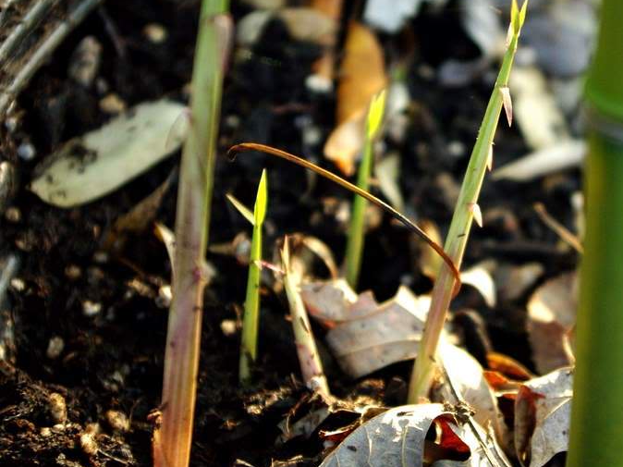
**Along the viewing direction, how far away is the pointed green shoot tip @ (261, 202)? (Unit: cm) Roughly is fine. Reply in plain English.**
Looking through the camera, the pointed green shoot tip @ (261, 202) is about 34 cm away.

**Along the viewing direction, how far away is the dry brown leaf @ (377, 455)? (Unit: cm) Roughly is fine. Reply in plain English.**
Looking through the camera, the dry brown leaf @ (377, 455) is about 35 cm away.

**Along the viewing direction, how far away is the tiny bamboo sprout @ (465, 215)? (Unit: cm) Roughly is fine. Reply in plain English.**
Looking through the camera, the tiny bamboo sprout @ (465, 215) is about 33 cm away.

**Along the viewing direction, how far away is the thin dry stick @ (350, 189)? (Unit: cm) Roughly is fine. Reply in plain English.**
Looking through the camera, the thin dry stick @ (350, 189) is about 34 cm away.

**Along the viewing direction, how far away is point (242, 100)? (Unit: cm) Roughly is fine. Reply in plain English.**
Looking through the camera, point (242, 100) is about 45 cm away.

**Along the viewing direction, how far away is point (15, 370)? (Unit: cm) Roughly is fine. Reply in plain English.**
Looking through the camera, point (15, 370) is about 37 cm away.

